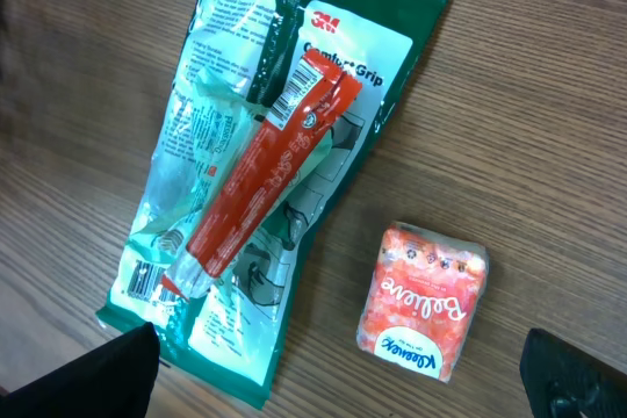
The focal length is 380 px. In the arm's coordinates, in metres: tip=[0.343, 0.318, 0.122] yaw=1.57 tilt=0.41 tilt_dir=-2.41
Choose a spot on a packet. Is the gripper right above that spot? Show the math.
Packet: at (430, 274)
Going straight down, the gripper lands at: (397, 251)
Gap right in the image ≈ 0.017 m
Gap up in the image ≈ -0.010 m
Image right, in the arm's axes = (cos(yaw), sin(yaw)) = (cos(1.57), sin(1.57)) = (0.001, 1.000)
Image up, in the arm's axes = (-sin(yaw), cos(yaw)) = (-1.000, 0.001)
Move = gap right * image right + gap up * image up = 0.017 * (0.001, 1.000) + (-0.010) * (-1.000, 0.001) = (0.010, 0.017) m
Goal = tip + move = (0.343, 0.318) + (0.010, 0.017) = (0.353, 0.335) m
Length of the move = sqrt(0.010^2 + 0.017^2) = 0.01972 m
Lined up (within 0.02 m)? 0.01972 < 0.02, so yes
